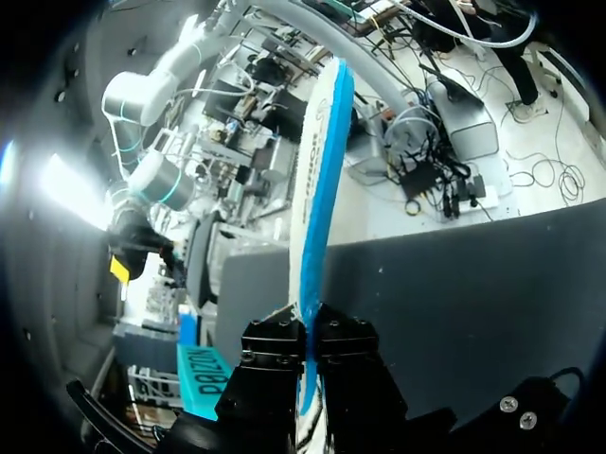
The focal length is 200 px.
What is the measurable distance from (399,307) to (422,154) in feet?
2.87

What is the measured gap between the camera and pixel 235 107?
5.532ft

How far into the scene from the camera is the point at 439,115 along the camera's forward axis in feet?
1.99

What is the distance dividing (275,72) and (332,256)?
4.09 meters

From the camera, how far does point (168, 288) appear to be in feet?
12.35

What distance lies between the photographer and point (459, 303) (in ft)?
0.46

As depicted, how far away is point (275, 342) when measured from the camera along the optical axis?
7.1 cm

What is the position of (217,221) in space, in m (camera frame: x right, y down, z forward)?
(-0.626, -0.073, 1.277)

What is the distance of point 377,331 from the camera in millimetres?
199

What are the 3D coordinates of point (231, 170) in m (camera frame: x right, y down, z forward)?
(-1.451, -1.164, 3.458)

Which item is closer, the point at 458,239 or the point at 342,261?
the point at 458,239

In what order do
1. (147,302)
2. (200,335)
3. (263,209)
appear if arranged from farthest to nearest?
(147,302), (263,209), (200,335)

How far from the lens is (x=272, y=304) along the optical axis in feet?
1.26

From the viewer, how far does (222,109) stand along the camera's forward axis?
5.460 ft

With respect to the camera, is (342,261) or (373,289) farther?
(342,261)

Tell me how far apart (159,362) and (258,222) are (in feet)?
6.22

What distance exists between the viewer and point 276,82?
9.897ft

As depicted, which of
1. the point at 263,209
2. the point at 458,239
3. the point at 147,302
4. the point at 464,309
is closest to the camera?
the point at 464,309

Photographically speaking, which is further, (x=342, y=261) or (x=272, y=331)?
(x=342, y=261)

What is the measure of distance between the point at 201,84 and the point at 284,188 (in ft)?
15.29

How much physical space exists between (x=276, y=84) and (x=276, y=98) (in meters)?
2.01

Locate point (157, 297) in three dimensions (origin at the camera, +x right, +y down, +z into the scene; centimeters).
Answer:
(-358.7, 154.9, 357.8)
